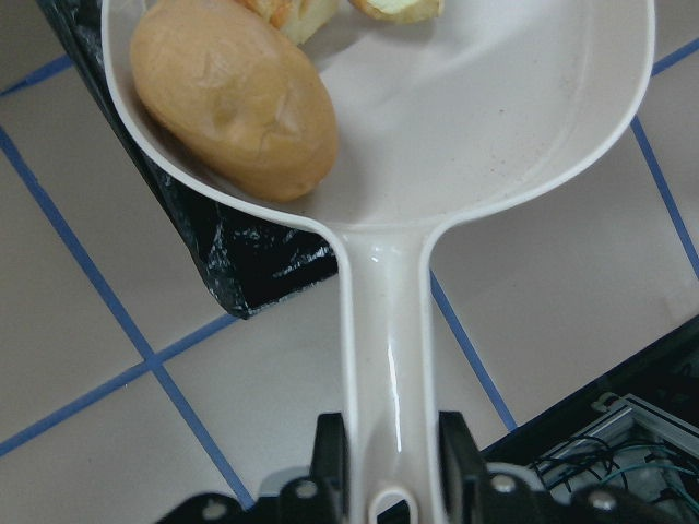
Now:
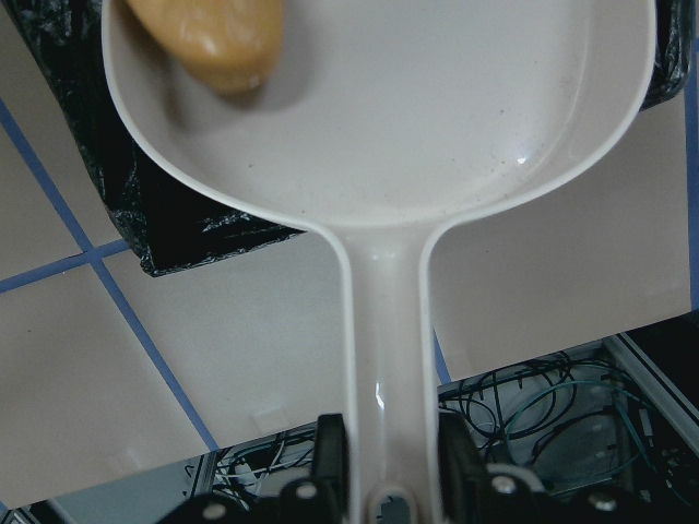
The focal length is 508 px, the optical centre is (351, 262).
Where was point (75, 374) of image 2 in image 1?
[138, 504]
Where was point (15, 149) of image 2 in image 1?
[81, 268]
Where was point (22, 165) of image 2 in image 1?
[87, 282]
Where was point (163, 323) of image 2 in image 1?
[225, 422]
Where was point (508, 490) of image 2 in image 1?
on the gripper
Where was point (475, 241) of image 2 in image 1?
[502, 277]
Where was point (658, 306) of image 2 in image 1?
[679, 306]
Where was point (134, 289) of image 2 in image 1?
[195, 390]
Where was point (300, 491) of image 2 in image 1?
on the gripper
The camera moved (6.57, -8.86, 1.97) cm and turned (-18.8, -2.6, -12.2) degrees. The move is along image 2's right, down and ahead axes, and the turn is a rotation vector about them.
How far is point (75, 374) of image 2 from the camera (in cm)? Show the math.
Same point in image 1: (138, 504)
Lens distortion: small
Corrected for the turn = (138, 504) rotated by (18.8, 2.6, 12.2) degrees = (155, 278)
Shift in y = 278 - 374 = -96 px
Pixels from centre = 278 - 262 = 16 px
Depth = (focal length * move down - pixels from centre * move ahead) / shift = (508 * (-8.86) - 16 * 1.97) / (-96) = (-4500.88 - 31.52) / (-96) = -4532.4 / (-96) = 47.2 cm
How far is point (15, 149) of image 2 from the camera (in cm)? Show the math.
Same point in image 1: (81, 268)
Lens distortion: small
Corrected for the turn = (81, 268) rotated by (18.8, 2.6, 12.2) degrees = (115, 40)
Shift in y = 40 - 149 = -109 px
Pixels from centre = 40 - 262 = -222 px
Depth = (focal length * move down - pixels from centre * move ahead) / shift = (508 * (-8.86) - (-222) * 1.97) / (-109) = (-4500.88 - (-437.34)) / (-109) = -4063.54 / (-109) = 37.3 cm
